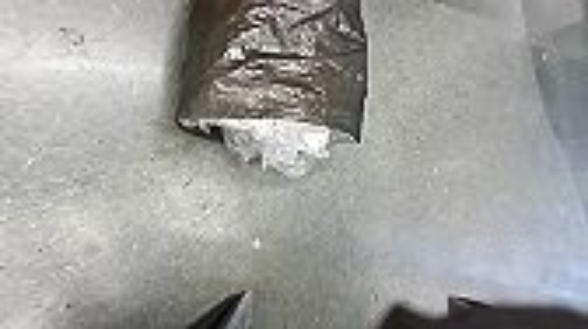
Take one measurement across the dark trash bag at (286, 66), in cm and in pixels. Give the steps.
Actual size ≈ 26.3 cm
Endpoints: (185, 62), (364, 70)
Size in pixels = √((364 - 185)² + (70 - 62)²) = 179 px
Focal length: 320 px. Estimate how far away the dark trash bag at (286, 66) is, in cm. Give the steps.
Depth = focal length × actual size / size in pixels = 320 × 26.3 / 179 = 47.0 cm
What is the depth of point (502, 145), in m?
1.163
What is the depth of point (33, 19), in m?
0.439
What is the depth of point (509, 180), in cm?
119.1
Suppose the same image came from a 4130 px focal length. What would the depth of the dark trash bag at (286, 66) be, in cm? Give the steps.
Depth = focal length × actual size / size in pixels = 4130 × 26.3 / 179 = 606.8 cm
